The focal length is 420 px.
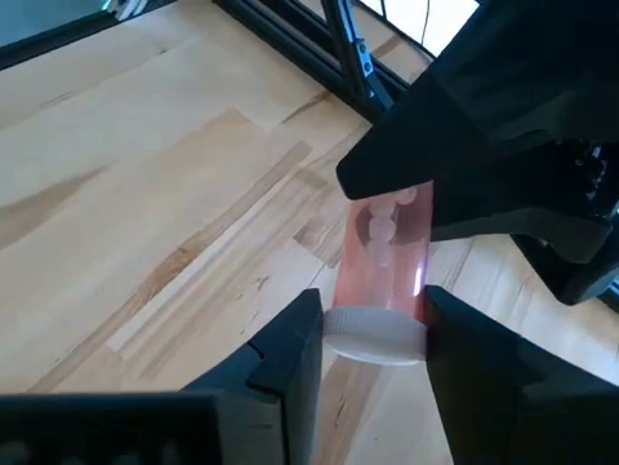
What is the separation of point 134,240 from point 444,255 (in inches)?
10.69

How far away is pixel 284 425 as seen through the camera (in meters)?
0.061

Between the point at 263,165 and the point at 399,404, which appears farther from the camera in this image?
the point at 263,165

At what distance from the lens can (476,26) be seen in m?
0.090

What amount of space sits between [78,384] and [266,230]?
0.551ft

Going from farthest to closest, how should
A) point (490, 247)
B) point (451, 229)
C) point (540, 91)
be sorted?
point (490, 247), point (451, 229), point (540, 91)

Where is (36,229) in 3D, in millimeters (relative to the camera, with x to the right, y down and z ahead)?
(-188, -2, 299)

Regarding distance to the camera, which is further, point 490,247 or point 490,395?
point 490,247

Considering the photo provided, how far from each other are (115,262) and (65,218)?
0.160 feet

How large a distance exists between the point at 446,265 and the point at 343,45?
240mm

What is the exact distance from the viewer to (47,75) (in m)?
0.360

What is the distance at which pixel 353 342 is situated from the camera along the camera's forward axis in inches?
3.62

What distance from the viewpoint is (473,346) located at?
0.236 ft

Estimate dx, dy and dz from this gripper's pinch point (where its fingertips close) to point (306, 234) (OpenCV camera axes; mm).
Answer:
(-20, -17, 254)

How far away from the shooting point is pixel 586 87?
0.089 meters

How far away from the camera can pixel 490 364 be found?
2.61 inches

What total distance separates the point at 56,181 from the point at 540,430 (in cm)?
35.0

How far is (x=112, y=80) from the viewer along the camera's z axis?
37.9cm

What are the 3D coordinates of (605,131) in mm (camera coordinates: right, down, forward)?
(68, -23, 91)

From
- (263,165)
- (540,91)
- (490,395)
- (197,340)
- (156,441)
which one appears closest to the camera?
(156,441)

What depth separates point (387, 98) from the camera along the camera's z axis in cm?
44.7

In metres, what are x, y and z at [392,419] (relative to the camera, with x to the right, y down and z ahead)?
(0.062, 0.138, 0.305)

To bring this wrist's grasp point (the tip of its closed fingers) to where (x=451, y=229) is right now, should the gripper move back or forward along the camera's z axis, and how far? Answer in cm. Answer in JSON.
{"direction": "forward", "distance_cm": 1.9}

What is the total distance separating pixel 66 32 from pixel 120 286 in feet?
0.823

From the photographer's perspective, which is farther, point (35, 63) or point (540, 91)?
point (35, 63)

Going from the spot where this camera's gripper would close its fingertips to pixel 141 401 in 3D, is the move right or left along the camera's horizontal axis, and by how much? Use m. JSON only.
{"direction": "left", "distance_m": 0.032}

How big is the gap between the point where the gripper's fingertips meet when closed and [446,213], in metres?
0.038
